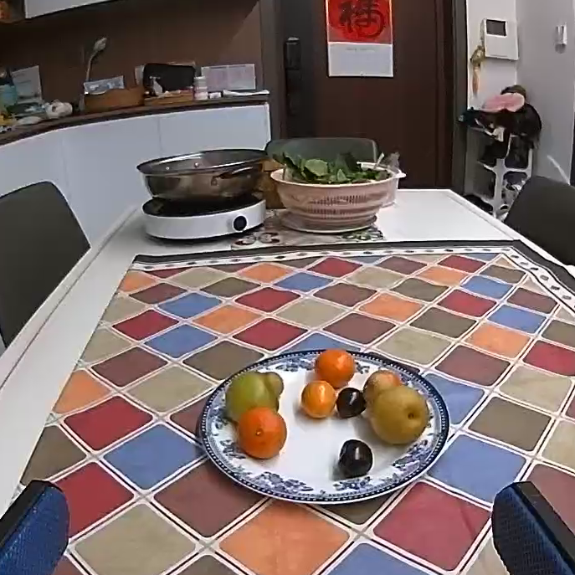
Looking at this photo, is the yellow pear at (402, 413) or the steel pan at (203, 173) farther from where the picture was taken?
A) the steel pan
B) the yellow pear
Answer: A
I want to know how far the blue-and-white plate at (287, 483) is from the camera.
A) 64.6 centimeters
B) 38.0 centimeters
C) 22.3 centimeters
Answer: B
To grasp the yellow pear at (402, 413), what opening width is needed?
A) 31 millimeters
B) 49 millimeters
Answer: B
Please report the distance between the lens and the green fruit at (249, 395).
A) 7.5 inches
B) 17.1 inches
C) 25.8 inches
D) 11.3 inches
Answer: B
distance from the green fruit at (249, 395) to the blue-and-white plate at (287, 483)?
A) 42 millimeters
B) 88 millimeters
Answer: B
